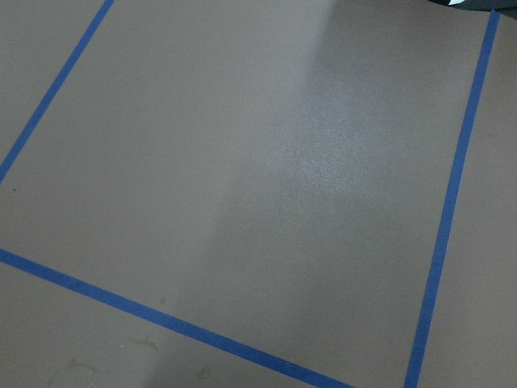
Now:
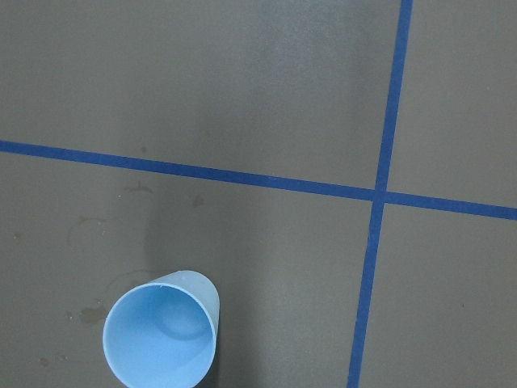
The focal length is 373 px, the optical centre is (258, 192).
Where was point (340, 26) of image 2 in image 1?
[381, 224]
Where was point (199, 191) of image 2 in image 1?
[208, 362]
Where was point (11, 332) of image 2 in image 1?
out of view
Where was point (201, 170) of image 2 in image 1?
[216, 337]
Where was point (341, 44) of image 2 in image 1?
[380, 241]
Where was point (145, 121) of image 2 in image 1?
[173, 272]
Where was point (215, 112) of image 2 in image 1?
[245, 279]
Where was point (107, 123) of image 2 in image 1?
[133, 264]
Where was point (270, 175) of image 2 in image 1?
[288, 361]
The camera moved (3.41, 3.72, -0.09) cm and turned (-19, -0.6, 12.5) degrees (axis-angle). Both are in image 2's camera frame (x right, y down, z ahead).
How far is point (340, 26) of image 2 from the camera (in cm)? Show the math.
Same point in image 1: (381, 224)
Lens distortion: small
Corrected for the turn = (381, 224) rotated by (19, 0.6, -12.5) degrees = (381, 70)
Parallax in y = 70 − 26 = 44 px
Pixels from centre = 70 − 192 = -122 px
Depth = (focal length × move down − pixels from centre × move ahead) ÷ parallax = (373 × 3.72 − (-122) × (-0.09)) ÷ 44 = (1387.56 − 10.98) ÷ 44 = 1376.58 ÷ 44 = 31.3 cm
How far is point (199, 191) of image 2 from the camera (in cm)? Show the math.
Same point in image 1: (208, 362)
Lens distortion: small
Corrected for the turn = (208, 362) rotated by (19, 0.6, -12.5) degrees = (238, 234)
Parallax in y = 234 − 191 = 43 px
Pixels from centre = 234 − 192 = 42 px
Depth = (focal length × move down − pixels from centre × move ahead) ÷ parallax = (373 × 3.72 − 42 × (-0.09)) ÷ 43 = (1387.56 − (-3.78)) ÷ 43 = 1391.34 ÷ 43 = 32.4 cm
